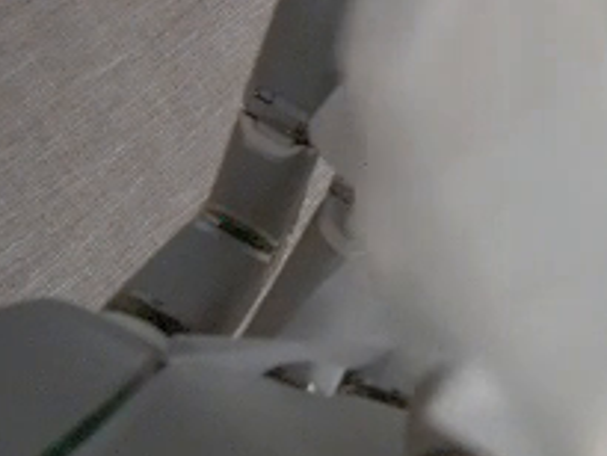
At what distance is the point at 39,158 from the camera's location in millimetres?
470

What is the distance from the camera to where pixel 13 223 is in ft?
1.51

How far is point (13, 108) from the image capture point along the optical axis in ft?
1.55

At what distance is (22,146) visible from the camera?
1.543ft

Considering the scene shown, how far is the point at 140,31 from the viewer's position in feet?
1.61

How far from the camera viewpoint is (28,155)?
0.47 m
